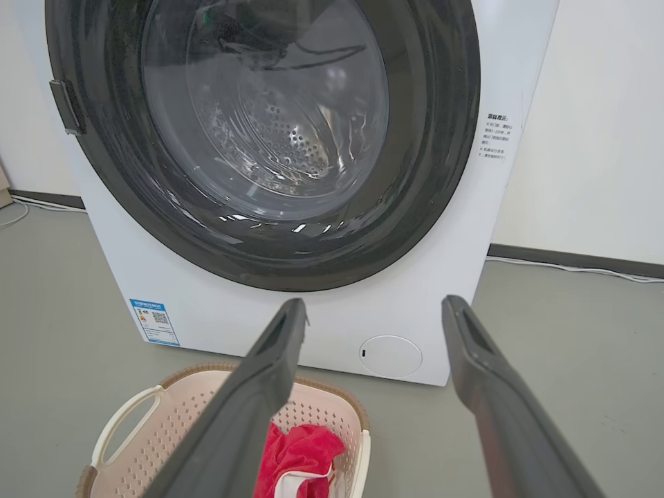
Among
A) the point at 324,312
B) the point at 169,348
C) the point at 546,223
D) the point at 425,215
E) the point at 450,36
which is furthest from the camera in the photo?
the point at 546,223

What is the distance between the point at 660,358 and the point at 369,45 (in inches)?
37.05

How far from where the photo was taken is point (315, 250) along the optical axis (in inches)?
20.04

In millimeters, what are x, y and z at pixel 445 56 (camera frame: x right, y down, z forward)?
(118, -201, 357)

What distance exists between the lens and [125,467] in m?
0.425

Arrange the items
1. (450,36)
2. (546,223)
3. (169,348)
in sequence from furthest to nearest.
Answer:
(546,223), (169,348), (450,36)

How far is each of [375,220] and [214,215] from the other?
0.237 meters

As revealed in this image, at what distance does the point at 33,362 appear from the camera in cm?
74.5

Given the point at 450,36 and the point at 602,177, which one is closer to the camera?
the point at 450,36

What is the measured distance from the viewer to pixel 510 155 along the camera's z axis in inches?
15.92

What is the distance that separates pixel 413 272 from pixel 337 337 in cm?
20.3

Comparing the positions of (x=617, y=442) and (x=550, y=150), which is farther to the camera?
(x=550, y=150)

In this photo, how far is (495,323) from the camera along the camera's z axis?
827 millimetres

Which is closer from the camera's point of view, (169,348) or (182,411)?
(182,411)

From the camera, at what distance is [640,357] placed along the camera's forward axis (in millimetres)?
712

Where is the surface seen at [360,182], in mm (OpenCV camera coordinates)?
(39, -90, 473)

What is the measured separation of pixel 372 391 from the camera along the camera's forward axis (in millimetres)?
652

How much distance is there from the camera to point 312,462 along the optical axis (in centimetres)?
42.6

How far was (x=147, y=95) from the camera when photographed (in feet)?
1.568

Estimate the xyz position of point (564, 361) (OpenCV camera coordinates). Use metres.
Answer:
(0.534, 0.257, 0.708)

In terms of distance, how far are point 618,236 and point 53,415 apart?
153.8cm

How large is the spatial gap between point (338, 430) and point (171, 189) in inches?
16.50

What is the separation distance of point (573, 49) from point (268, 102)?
821 millimetres
